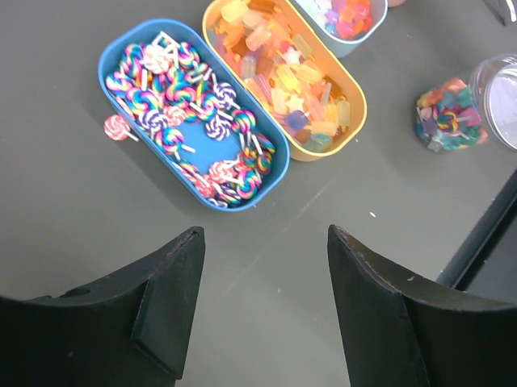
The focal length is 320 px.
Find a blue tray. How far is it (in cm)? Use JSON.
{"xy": [211, 151], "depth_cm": 32.4}
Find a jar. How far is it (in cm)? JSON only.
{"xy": [456, 112], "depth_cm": 34.9}
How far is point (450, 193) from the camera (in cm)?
40.7
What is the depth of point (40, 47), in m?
0.30
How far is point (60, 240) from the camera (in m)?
0.28
